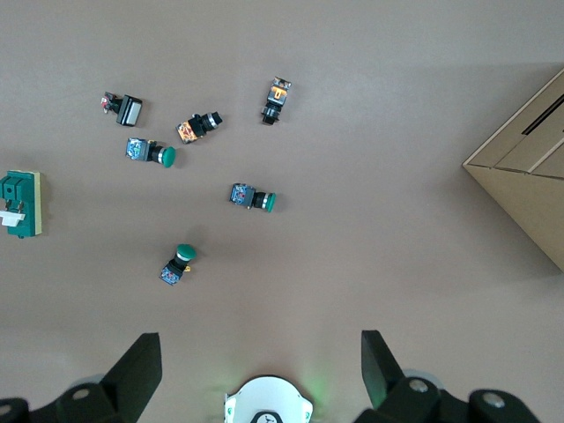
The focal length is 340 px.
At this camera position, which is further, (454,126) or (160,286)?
(160,286)

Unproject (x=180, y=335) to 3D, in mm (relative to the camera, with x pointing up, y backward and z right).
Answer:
(-256, -709, -217)

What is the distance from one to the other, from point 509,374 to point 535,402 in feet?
0.298

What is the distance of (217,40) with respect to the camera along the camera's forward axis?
1.911ft

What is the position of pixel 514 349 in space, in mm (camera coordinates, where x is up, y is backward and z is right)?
(-286, -706, 481)

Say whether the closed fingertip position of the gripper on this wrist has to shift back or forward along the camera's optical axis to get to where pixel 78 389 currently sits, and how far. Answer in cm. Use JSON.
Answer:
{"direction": "back", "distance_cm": 5.9}

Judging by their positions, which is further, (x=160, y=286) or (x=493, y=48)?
(x=160, y=286)

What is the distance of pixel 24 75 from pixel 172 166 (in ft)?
0.984

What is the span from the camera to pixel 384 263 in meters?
0.669

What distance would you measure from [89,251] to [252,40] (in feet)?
1.659

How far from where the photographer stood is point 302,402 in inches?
28.42

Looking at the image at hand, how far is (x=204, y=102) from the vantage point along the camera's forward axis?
23.82 inches

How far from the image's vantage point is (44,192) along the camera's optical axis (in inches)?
25.38

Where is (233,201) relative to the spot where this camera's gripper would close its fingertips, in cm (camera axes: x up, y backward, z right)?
(8.1, -45.4, -8.0)

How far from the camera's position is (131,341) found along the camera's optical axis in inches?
28.10

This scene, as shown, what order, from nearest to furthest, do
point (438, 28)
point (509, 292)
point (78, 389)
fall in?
point (78, 389), point (438, 28), point (509, 292)

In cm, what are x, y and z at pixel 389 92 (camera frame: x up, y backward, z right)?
(21.3, -59.8, 18.6)

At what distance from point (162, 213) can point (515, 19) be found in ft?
2.320

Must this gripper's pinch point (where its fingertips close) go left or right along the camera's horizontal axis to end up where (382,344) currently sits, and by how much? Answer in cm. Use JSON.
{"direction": "right", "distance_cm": 5.0}

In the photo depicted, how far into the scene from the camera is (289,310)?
69.4 centimetres

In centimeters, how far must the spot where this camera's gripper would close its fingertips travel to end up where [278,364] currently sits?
61.6

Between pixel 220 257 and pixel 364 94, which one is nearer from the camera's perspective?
pixel 364 94

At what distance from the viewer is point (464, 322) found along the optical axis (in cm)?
69.5

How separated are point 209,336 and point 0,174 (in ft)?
1.663

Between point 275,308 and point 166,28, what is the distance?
554 mm

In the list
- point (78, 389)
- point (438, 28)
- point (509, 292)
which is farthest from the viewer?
point (509, 292)

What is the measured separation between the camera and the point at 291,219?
651 mm
